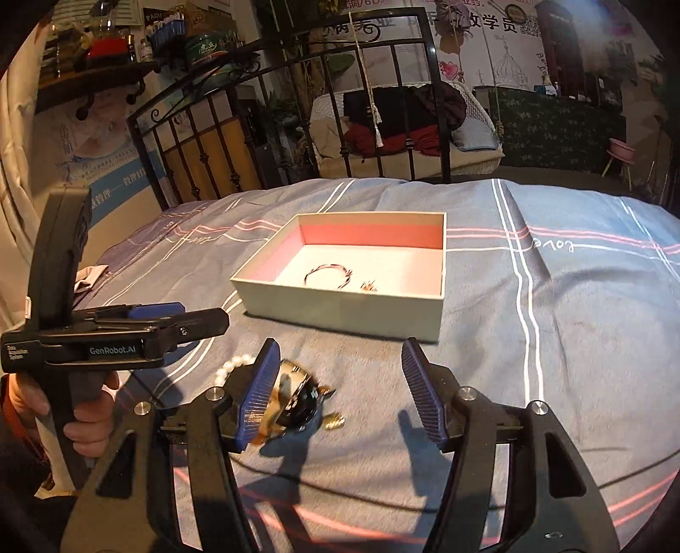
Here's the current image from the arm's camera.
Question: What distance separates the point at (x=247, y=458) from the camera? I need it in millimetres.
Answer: Around 138 millimetres.

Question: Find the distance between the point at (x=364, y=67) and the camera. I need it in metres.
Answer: Its depth is about 0.639 metres.

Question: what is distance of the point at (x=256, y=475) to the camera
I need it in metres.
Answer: Close to 0.124 metres.

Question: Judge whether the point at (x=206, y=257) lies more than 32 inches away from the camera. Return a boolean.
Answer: false

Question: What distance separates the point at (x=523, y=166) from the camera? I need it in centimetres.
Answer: Approximately 177.5 centimetres.

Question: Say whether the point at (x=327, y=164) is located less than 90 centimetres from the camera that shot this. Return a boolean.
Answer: false

